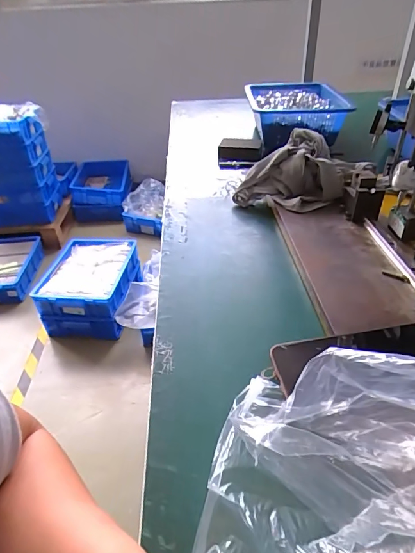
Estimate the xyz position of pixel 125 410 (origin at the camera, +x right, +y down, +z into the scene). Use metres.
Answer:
(-0.266, 0.437, 1.231)

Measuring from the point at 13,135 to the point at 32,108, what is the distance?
280 millimetres

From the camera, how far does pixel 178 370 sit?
15.31 inches

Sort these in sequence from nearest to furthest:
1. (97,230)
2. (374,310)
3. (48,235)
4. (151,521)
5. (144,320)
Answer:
1. (151,521)
2. (374,310)
3. (144,320)
4. (48,235)
5. (97,230)

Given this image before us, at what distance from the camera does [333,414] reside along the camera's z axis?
31.0 centimetres

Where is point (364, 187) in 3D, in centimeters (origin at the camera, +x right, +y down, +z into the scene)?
(23.2, -13.1, 55.7)

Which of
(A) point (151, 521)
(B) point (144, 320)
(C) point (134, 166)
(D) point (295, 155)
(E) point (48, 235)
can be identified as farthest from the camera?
(C) point (134, 166)

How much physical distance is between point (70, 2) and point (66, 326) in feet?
6.41

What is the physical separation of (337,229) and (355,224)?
0.03 m

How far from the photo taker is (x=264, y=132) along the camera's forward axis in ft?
2.96

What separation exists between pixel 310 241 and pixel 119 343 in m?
1.08

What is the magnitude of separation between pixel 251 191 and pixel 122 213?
1633 mm

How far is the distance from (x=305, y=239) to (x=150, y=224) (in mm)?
1636

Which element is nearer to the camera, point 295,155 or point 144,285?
point 295,155

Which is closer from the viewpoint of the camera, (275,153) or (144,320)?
(275,153)

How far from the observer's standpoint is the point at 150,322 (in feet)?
4.54

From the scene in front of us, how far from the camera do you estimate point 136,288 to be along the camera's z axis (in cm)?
143.1

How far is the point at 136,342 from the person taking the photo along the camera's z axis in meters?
1.45

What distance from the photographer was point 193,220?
64.7cm

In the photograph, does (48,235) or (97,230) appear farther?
(97,230)

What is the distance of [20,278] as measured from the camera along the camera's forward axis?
176.4 cm

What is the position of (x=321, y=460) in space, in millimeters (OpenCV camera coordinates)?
(91, 146, 300)

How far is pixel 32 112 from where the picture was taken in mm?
2052
